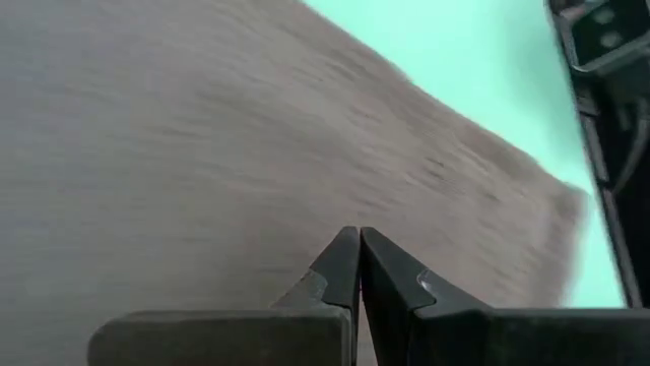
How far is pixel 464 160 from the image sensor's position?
0.550ft

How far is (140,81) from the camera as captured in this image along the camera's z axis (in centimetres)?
11.6

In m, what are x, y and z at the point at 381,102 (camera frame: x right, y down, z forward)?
(0.026, -0.040, 0.158)

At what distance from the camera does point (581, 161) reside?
206mm

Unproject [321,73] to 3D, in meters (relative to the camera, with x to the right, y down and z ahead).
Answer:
(-0.003, -0.051, 0.150)

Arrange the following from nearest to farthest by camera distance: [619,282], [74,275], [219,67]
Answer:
[74,275] → [219,67] → [619,282]

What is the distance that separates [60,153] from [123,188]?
0.068 ft

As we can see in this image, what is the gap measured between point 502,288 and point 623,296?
0.293 feet

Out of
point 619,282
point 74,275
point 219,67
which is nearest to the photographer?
point 74,275

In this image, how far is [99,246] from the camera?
0.098 m

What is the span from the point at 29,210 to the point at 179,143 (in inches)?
1.79

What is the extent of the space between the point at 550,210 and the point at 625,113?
0.292 ft

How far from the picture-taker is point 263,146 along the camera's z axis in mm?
128

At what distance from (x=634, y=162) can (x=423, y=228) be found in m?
0.158

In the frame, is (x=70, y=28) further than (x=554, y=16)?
No

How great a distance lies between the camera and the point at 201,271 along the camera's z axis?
106mm

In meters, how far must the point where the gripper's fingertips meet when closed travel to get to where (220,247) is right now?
0.046

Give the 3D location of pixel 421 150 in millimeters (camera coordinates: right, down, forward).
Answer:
(45, -17, 159)

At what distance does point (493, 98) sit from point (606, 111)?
0.088 metres

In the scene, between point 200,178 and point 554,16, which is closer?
point 200,178

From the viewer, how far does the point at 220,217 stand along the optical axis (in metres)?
0.114

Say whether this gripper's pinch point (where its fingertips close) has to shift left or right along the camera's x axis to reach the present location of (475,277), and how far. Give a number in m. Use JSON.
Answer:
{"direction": "right", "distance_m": 0.057}

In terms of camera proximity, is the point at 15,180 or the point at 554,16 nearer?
the point at 15,180

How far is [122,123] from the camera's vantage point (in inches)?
4.32

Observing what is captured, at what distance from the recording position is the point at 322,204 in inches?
5.13

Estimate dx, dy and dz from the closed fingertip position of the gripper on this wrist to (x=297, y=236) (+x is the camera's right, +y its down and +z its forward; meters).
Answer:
(-0.022, 0.000, 0.013)

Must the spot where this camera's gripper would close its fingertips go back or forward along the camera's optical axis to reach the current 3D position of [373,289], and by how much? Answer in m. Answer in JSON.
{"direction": "back", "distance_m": 0.025}
